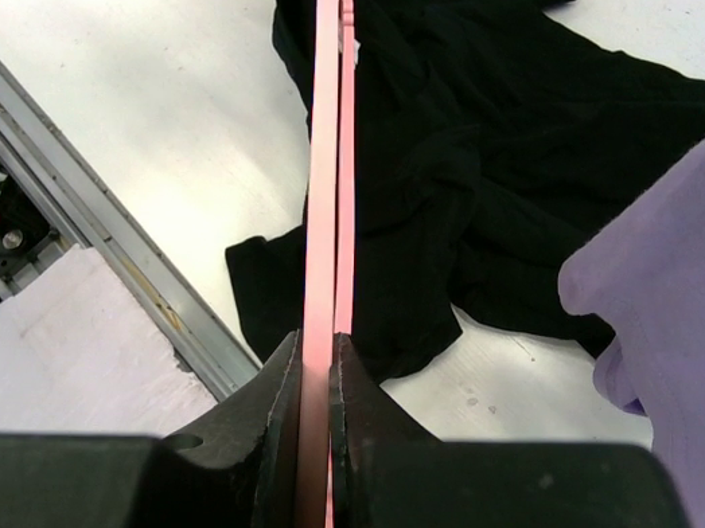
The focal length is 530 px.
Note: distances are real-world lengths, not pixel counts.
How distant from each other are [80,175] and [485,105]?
0.393 meters

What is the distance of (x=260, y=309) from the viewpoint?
1.408 ft

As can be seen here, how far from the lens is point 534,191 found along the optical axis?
0.437 metres

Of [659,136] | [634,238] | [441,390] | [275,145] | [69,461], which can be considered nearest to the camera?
[69,461]

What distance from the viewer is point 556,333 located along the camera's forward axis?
38.6 cm

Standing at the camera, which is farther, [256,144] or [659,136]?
[256,144]

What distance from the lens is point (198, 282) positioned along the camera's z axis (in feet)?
1.489

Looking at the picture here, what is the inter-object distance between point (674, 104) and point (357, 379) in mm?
451

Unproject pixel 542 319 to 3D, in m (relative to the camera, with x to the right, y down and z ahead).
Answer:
(0.140, 0.041, 0.389)

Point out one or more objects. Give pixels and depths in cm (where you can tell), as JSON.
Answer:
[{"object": "t-shirt", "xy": [478, 128], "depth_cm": 45.1}, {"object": "lavender cloth", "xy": [693, 316], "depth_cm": 17.7}, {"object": "hanger", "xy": [323, 155]}]

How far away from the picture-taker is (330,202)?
13.5cm

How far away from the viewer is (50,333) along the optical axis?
0.458m

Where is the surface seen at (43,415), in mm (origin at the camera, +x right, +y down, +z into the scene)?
(-261, 128, 433)

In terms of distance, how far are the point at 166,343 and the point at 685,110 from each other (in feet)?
1.536

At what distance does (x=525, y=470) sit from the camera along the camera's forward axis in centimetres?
3.3

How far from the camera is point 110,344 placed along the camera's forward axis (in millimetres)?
446

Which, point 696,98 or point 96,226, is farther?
point 96,226

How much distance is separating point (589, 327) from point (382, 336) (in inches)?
5.92
